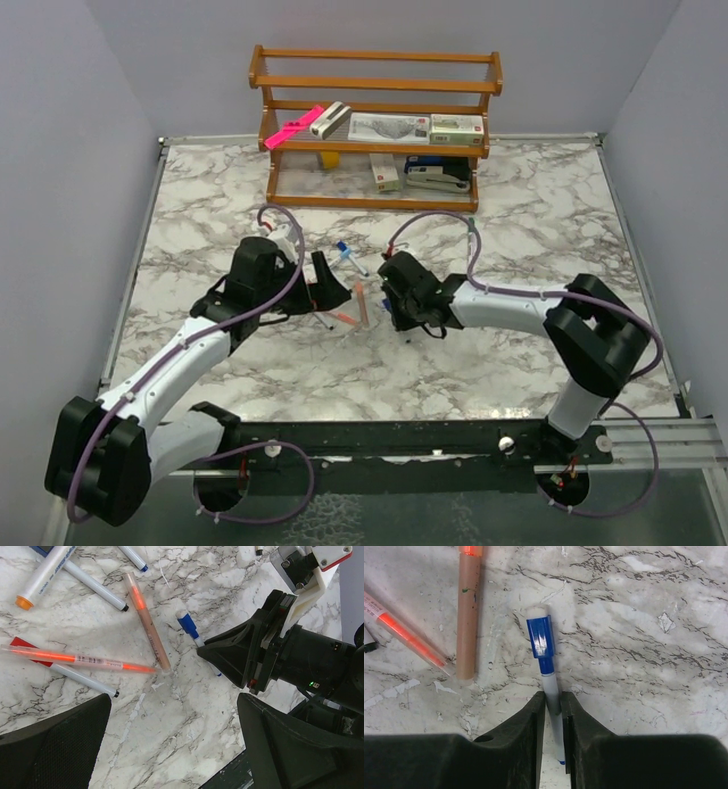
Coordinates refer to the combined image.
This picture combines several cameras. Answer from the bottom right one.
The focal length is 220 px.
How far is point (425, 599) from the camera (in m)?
0.140
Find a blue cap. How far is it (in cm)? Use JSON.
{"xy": [540, 637], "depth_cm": 12.9}
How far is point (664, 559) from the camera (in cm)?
11.9
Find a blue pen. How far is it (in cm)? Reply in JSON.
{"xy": [552, 690], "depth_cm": 14.3}
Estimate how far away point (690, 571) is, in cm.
12.0
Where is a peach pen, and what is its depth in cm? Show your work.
Position in the image: (468, 612)
Edge pixels: (458, 612), (478, 613)
Size in the image = √((478 - 458)² + (613 - 612)²) = 20 px
True size ≈ 1.1 cm
Depth = focal length × true size / size in the image = 220 × 1.1 / 20 = 12.1 cm
